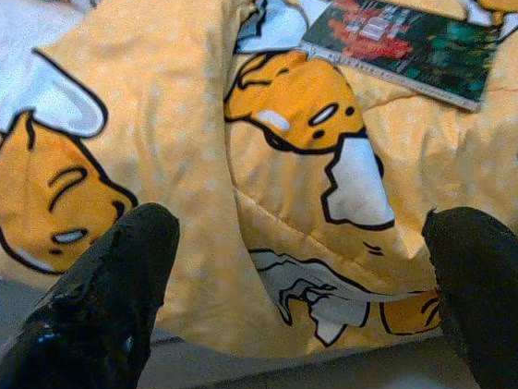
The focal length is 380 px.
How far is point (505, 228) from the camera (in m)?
0.083
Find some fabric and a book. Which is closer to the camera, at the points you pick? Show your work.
Fabric: pixel (302, 185), depth ≈ 35.3 cm
Book: pixel (433, 54), depth ≈ 41.6 cm
Depths: 35.3 < 41.6
Closer to the camera: fabric
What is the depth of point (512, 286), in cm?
6.8
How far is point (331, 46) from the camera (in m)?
0.417
